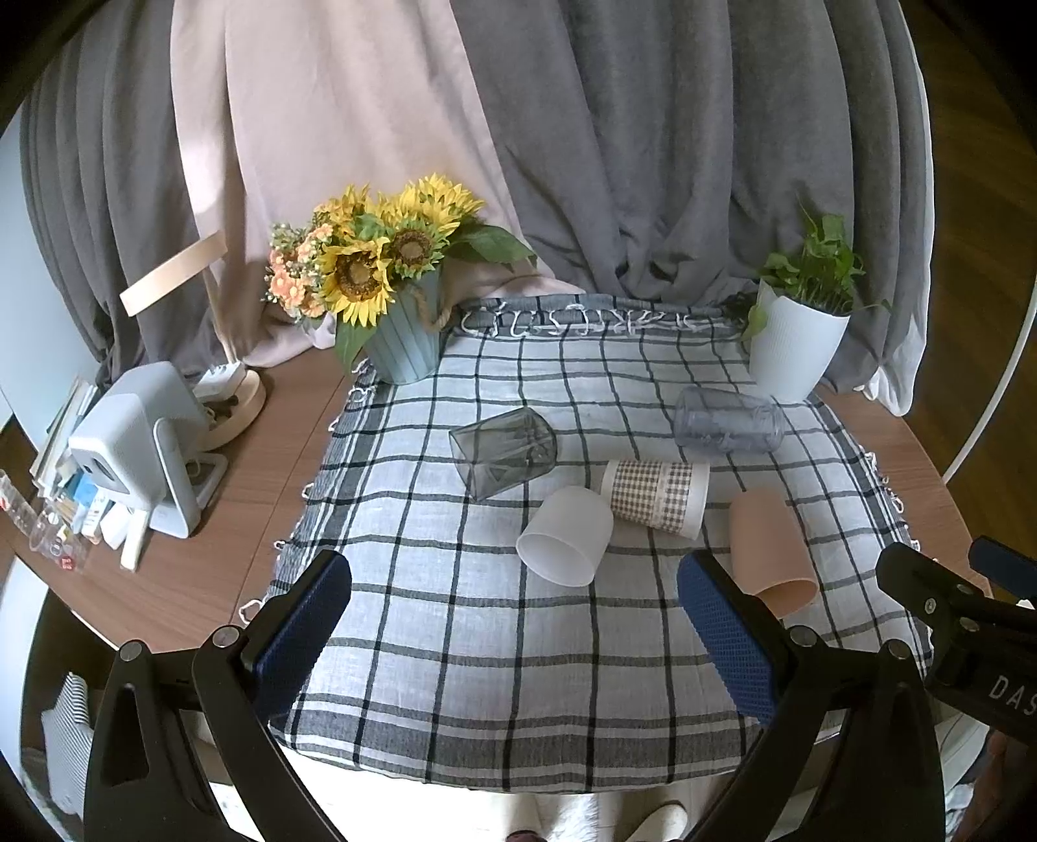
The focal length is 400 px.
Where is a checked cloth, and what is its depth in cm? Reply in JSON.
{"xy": [466, 670], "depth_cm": 27.2}
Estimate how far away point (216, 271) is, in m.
0.51
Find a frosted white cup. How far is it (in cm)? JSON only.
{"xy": [567, 536], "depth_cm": 28.5}
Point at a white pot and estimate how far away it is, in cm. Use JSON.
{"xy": [790, 355], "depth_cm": 42.5}
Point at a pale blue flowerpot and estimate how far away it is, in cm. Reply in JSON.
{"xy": [405, 352], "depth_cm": 50.4}
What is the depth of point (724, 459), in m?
0.41
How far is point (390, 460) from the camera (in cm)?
43.7
